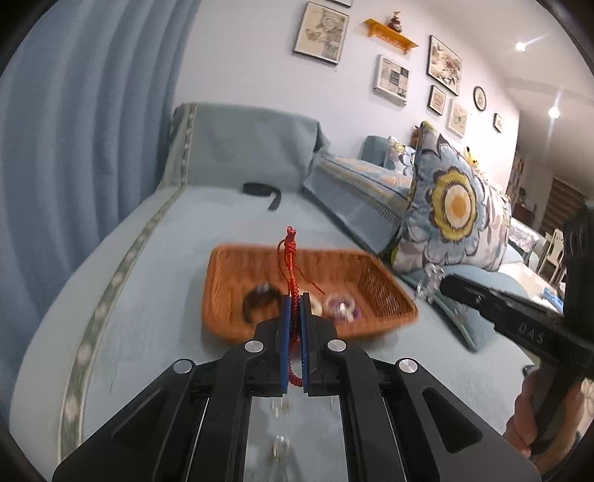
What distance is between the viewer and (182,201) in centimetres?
76.6

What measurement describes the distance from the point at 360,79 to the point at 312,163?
0.741m

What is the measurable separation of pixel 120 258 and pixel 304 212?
0.659 meters

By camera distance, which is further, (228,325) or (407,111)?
(407,111)

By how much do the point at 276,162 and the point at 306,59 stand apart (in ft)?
2.405

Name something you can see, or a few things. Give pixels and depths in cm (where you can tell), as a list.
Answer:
- wicker basket (375,293): 37.4 cm
- red cord (290,256)
- sofa (156,297): 30.1 cm

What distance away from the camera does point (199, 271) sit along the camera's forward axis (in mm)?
385

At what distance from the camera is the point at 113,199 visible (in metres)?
0.556

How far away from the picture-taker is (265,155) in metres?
1.103

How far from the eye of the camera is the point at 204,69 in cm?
93.3

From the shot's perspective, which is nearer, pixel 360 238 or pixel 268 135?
pixel 360 238

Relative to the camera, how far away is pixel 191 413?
4.9 centimetres

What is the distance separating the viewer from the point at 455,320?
373mm

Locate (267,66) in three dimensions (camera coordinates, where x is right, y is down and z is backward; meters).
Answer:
(-0.167, -1.046, -1.024)

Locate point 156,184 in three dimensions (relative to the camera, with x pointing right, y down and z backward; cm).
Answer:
(-71.2, -31.0, -97.7)

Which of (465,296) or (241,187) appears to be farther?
(241,187)

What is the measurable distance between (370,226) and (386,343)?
0.426 metres

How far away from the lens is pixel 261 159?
110.4cm
